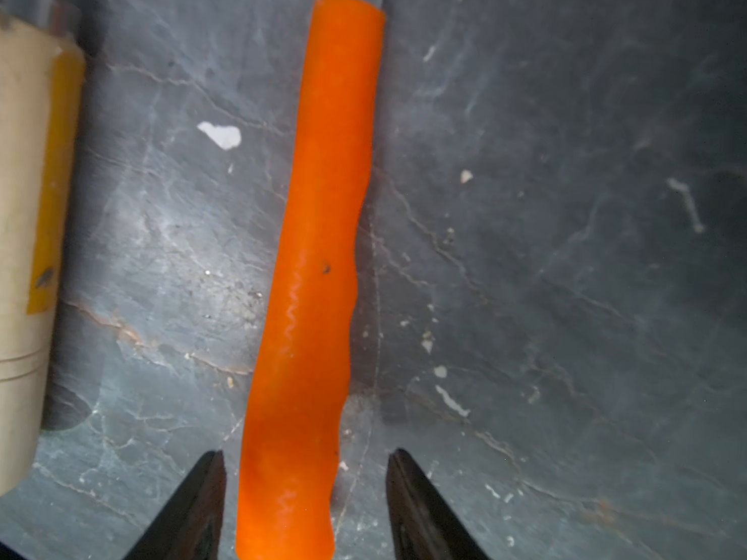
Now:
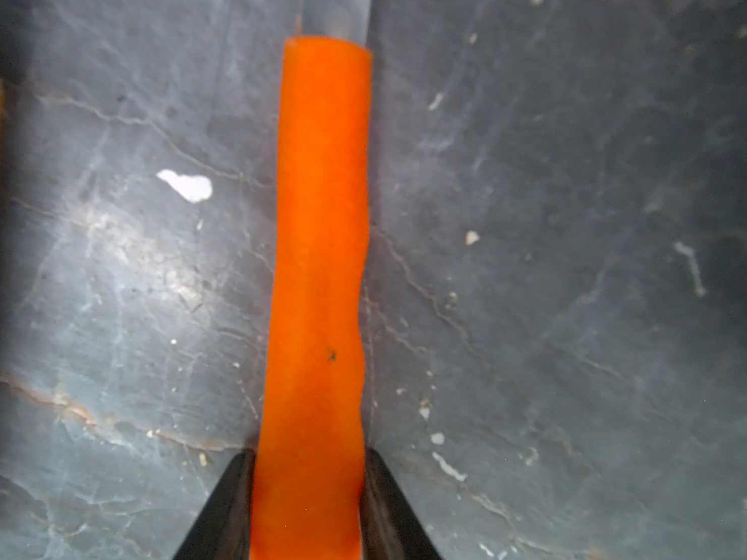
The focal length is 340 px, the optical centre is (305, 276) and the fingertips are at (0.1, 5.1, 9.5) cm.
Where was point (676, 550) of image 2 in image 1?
[694, 507]
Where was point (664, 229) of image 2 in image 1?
[655, 165]
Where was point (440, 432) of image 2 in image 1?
[443, 365]
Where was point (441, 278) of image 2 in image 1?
[439, 215]
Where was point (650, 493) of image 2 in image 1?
[661, 440]
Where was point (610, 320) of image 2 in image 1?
[606, 257]
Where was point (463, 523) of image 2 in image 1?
[468, 460]
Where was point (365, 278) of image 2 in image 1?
[370, 213]
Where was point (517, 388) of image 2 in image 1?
[515, 323]
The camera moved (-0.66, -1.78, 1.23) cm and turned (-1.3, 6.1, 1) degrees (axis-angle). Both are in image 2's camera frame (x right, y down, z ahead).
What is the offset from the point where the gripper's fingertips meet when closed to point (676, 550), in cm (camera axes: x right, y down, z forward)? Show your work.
Match in image 1: (694, 507)
Lens distortion: small
Without the rotation = (694, 507) rotated by (1.3, -6.1, -1) degrees = (618, 467)
Disparity in y = 467 - 550 = -83 px
Pixels from centre = 467 - 276 = 191 px
Depth = (focal length * move down - pixels from centre * move ahead) / disparity = (340 * (-1.78) - 191 * 1.23) / (-83) = (-605.2 - 234.93) / (-83) = -840.13 / (-83) = 10.1 cm
Right of the camera ≈ 11.1 cm
Down from the camera ≈ 7.6 cm
From the fingertips = (right, down, depth) - fingertips = (11.1, 7.6, 10.1) - (0.1, 5.1, 9.5) = (11.0, 2.5, 0.6) cm
Between the fingers? no
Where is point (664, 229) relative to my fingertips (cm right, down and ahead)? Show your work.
Match in image 1: (655, 165)
Lens distortion: small
Without the rotation = (655, 165) rotated by (1.3, -6.1, -1) degrees = (588, 162)
Disparity in x = 588 - 664 = -76 px
Pixels from centre = 588 - 305 = 283 px
Depth = (focal length * move right - pixels from centre * move ahead) / disparity = (340 * (-0.66) - 283 * 1.23) / (-76) = (-224.4 - 348.09) / (-76) = -572.49 / (-76) = 7.5 cm
Right of the camera = (x - centre x) * depth / focal length = (664 - 305) * 7.5 / 340 = 7.9 cm
Down from the camera = (y - centre y) * depth / focal length = (229 - 276) * 7.5 / 340 = -1.0 cm
From the fingertips = (right, down, depth) - fingertips = (7.9, -1.0, 7.5) - (0.1, 5.1, 9.5) = (7.8, -6.1, -2.0) cm
Between the fingers? no
